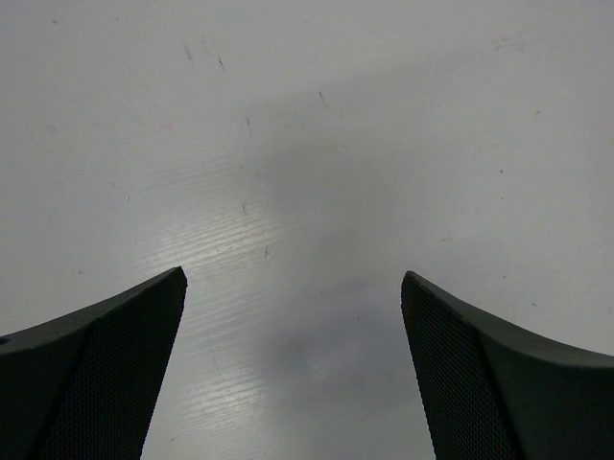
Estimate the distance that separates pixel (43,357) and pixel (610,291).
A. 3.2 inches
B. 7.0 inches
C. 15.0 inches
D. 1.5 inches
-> C
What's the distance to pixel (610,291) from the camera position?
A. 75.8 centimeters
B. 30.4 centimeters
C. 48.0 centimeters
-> B
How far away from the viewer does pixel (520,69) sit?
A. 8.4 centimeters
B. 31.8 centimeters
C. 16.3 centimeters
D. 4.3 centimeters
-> B
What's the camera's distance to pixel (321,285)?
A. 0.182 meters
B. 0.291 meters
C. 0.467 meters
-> B
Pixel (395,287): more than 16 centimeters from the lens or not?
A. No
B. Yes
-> B
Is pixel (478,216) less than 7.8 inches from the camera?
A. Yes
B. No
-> B
